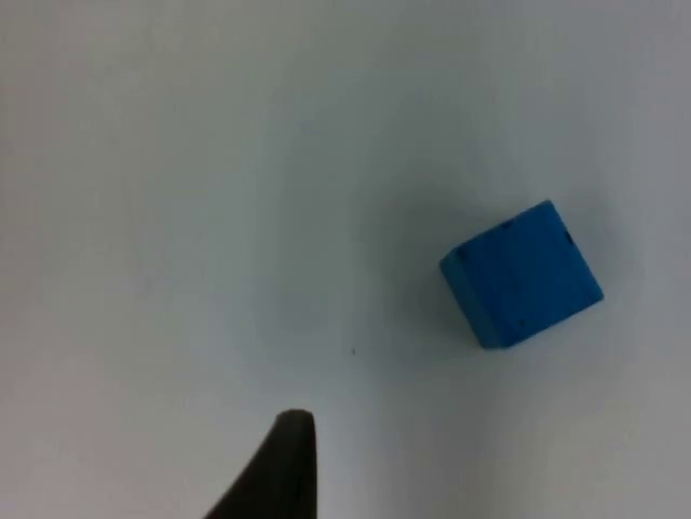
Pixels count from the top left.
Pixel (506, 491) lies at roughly 32.5 centimeters from the camera.
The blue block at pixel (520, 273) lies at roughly 29.1 centimeters from the camera.
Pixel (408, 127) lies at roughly 34.9 centimeters from the camera.
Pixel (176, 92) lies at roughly 35.5 centimeters from the camera.
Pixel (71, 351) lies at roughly 34.0 centimeters from the camera.
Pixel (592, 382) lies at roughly 33.1 centimeters from the camera.
